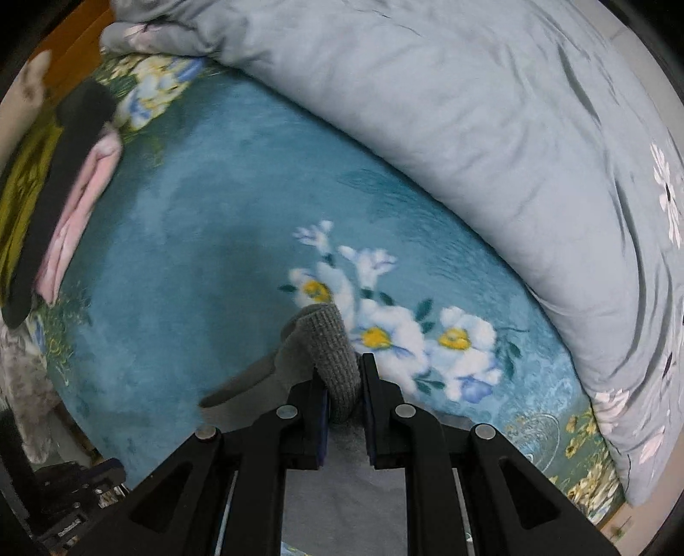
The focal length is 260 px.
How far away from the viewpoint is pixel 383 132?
0.176 m

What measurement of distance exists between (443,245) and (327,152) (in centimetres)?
12.6

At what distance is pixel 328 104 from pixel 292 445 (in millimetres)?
232

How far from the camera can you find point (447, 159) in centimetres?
16.5

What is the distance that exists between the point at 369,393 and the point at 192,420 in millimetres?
224

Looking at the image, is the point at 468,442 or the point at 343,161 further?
the point at 343,161

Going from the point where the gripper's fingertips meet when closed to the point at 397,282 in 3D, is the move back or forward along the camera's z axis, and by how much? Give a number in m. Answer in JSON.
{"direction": "forward", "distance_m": 0.073}

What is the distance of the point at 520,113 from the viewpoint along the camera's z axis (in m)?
0.149

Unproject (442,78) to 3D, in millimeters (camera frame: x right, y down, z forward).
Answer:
(85, -176, 149)

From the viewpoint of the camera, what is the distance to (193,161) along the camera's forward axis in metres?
0.208

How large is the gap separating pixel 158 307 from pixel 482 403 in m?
0.324

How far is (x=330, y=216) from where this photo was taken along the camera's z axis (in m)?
0.204

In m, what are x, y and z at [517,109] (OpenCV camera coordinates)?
(0.159, -0.164, 0.149)

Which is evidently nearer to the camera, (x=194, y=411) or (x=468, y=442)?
(x=468, y=442)

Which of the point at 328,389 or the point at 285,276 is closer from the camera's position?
the point at 328,389

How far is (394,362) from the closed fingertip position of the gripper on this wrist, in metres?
0.090

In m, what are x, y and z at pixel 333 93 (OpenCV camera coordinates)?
(-0.005, -0.166, 0.171)

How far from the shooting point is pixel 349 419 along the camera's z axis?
104 millimetres

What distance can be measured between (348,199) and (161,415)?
0.294 m

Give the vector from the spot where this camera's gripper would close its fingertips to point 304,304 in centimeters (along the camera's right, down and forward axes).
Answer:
(-2.9, -2.7, 7.8)

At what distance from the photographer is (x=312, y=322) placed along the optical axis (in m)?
0.098

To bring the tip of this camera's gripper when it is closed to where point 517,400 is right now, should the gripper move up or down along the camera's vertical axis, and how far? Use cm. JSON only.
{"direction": "down", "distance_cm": 7.0}

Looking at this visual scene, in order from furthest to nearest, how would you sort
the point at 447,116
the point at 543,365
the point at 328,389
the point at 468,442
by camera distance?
the point at 543,365
the point at 447,116
the point at 328,389
the point at 468,442

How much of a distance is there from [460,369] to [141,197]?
36.5 cm

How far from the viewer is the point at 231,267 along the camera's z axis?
0.209 meters

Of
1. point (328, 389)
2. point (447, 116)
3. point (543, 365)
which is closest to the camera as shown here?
point (328, 389)

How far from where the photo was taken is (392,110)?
0.533 ft
